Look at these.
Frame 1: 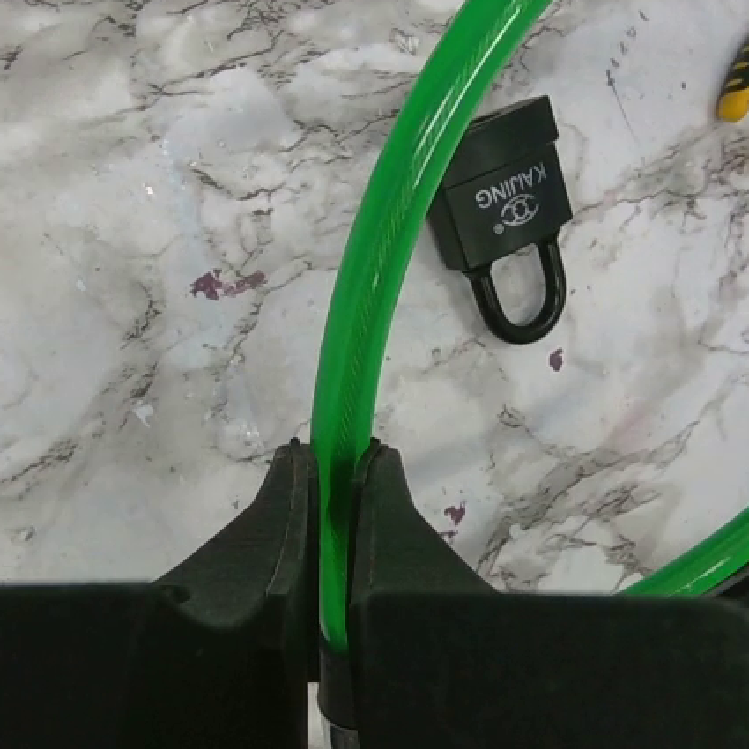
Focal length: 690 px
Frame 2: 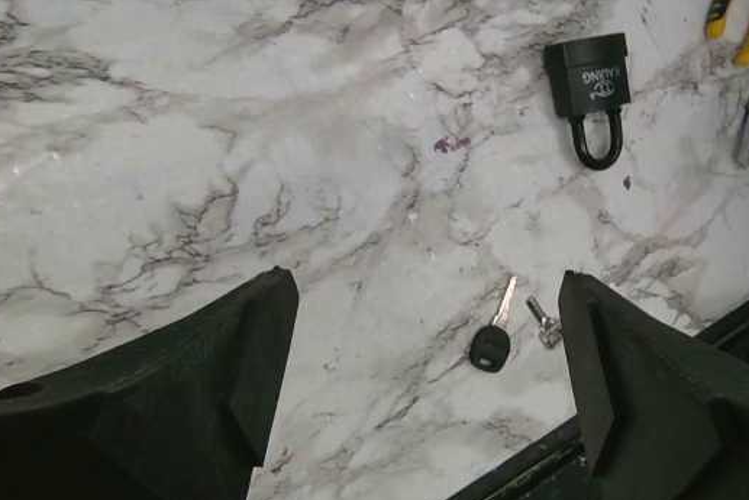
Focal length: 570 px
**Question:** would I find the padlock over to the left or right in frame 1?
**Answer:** right

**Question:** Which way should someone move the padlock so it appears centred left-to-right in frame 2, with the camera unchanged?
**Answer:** left

